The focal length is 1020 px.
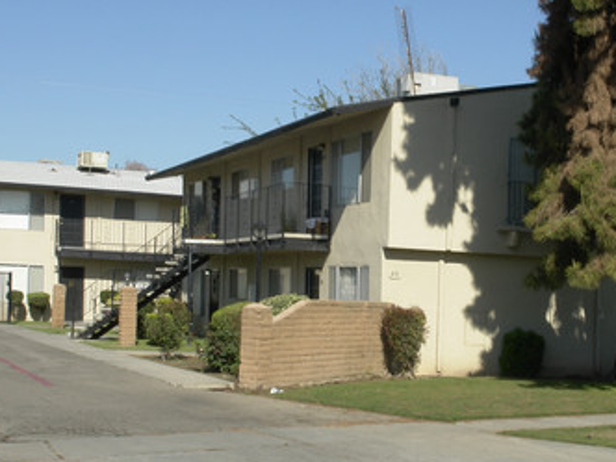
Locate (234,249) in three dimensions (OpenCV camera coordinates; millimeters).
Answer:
(-2043, 523, 28852)

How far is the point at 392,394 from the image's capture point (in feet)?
61.0

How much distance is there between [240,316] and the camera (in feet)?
68.0

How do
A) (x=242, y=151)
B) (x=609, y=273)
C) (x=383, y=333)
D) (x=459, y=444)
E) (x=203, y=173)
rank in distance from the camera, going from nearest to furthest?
1. (x=459, y=444)
2. (x=609, y=273)
3. (x=383, y=333)
4. (x=242, y=151)
5. (x=203, y=173)

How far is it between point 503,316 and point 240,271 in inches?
425

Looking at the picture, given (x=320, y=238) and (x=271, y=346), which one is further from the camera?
(x=320, y=238)

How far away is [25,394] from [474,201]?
10554 mm

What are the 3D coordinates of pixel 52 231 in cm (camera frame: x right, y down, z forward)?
(-1110, 0, 4546)

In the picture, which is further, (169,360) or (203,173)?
(203,173)

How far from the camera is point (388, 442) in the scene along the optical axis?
13.8 m

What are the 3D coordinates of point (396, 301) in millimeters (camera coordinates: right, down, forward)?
(1945, 1554, 22324)

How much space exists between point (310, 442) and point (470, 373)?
10231 millimetres

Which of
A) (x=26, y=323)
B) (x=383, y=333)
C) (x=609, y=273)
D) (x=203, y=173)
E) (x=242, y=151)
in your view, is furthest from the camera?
(x=26, y=323)

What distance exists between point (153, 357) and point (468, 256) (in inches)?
336

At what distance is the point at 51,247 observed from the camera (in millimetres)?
45462

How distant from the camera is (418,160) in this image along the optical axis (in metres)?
22.3

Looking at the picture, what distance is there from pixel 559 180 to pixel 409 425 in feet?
20.3

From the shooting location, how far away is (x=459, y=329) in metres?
23.1

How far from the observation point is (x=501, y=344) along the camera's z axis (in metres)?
23.5

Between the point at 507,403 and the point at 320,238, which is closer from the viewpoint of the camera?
the point at 507,403

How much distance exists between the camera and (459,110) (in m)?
22.7

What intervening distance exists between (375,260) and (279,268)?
6.33 metres

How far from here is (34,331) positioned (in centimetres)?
3714
